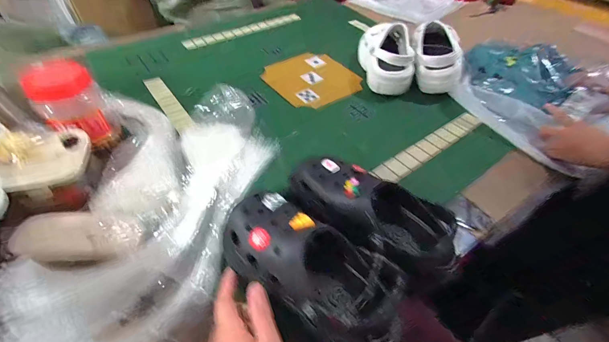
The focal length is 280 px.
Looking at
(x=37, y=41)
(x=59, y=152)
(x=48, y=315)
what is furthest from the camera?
(x=37, y=41)

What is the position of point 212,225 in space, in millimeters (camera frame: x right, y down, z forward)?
(-133, 79, 406)

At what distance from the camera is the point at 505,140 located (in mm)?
574

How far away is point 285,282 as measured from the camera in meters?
0.303

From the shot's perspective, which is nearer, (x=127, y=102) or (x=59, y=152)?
(x=59, y=152)

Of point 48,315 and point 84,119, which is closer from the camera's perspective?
point 48,315

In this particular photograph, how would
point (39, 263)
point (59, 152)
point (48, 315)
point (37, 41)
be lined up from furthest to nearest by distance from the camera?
1. point (37, 41)
2. point (59, 152)
3. point (39, 263)
4. point (48, 315)

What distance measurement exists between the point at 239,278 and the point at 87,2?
2118mm

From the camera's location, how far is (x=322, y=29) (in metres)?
0.940

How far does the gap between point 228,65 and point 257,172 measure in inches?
14.69

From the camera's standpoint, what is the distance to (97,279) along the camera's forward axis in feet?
1.117

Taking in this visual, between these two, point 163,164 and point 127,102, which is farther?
point 127,102

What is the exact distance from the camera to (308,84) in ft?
2.284

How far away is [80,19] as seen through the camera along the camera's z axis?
1702 millimetres

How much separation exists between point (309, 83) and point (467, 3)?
93.9 centimetres

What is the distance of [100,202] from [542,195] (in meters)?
0.820

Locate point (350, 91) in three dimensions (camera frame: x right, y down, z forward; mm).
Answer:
(108, -188, 667)

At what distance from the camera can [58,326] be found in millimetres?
304

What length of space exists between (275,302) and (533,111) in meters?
0.620

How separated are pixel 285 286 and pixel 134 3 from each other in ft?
6.848

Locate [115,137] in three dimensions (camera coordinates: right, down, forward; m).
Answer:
(-0.340, -0.060, 0.504)

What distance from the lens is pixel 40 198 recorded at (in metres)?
0.393

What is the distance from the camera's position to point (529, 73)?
58.2cm
